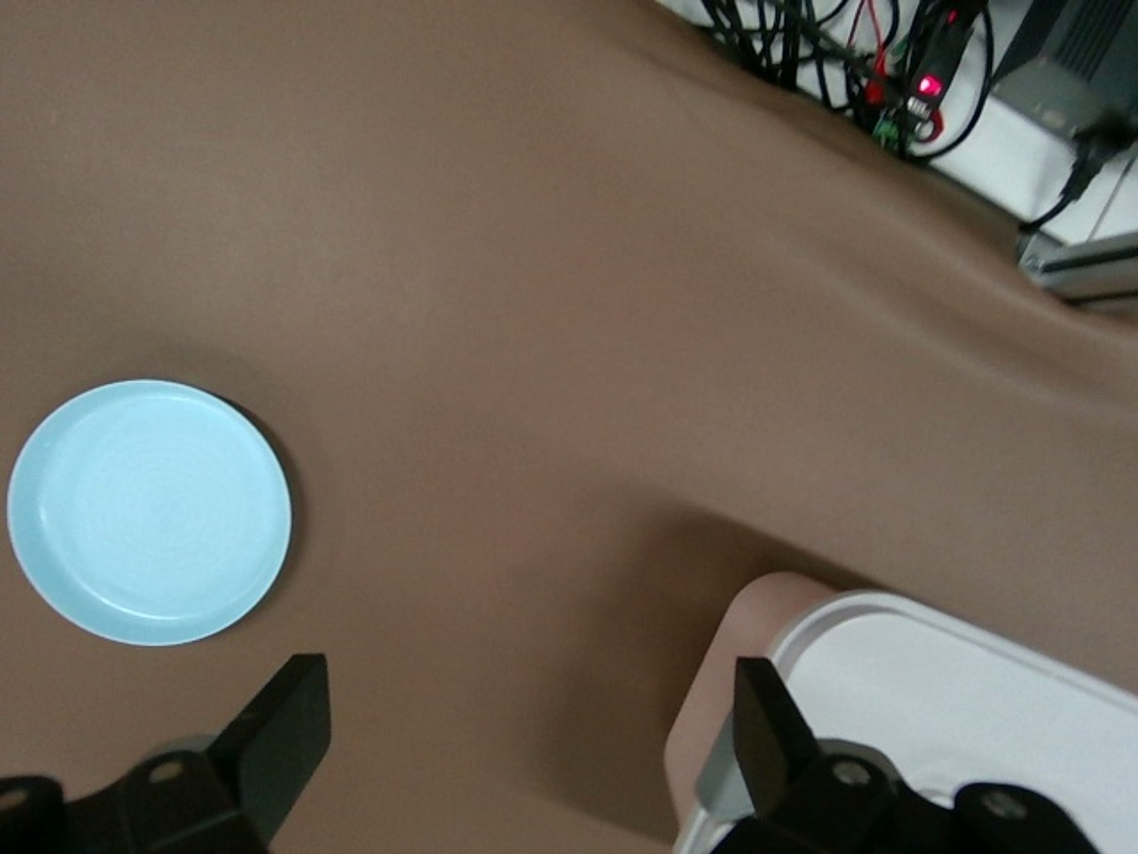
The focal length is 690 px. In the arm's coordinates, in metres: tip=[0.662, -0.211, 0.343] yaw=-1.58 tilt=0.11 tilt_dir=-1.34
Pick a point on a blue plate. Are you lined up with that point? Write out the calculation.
Blue plate: at (152, 515)
Going straight down, the gripper lands at: (512, 490)
Error right in the picture: about -0.256 m
Error up in the picture: about -0.007 m
Picture right, in the arm's axes = (cos(yaw), sin(yaw)) = (cos(-1.58), sin(-1.58)) = (-0.009, -1.000)
Picture up, in the arm's axes = (-sin(yaw), cos(yaw)) = (1.000, -0.009)
Move = error right * picture right + error up * picture up = -0.256 * (-0.009, -1.000) + (-0.007) * (1.000, -0.009) = (-0.005, 0.256) m
Goal = tip + move = (0.662, -0.211) + (-0.005, 0.256) = (0.657, 0.045) m
Distance to move = sqrt((-0.005)^2 + 0.256^2) = 0.256 m
Lined up (within 0.02 m)? 0.256 >= 0.02, so no
